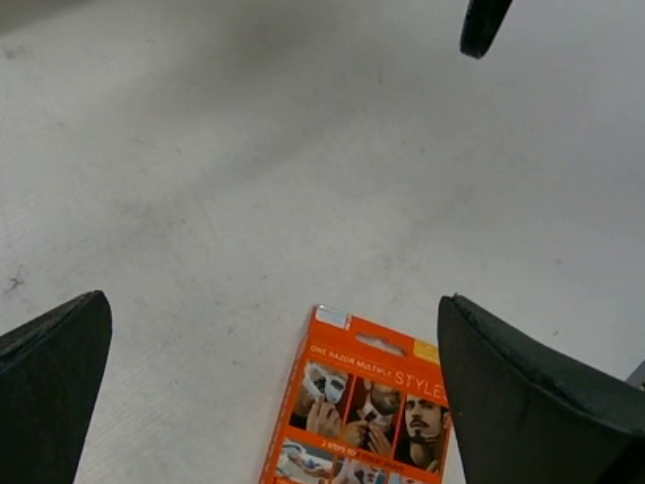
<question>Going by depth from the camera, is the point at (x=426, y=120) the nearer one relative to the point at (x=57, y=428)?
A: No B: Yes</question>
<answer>A</answer>
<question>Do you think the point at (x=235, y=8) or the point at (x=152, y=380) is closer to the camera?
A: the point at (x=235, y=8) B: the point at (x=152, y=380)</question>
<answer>B</answer>
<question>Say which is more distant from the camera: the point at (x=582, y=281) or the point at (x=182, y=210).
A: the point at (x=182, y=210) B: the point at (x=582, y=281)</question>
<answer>B</answer>
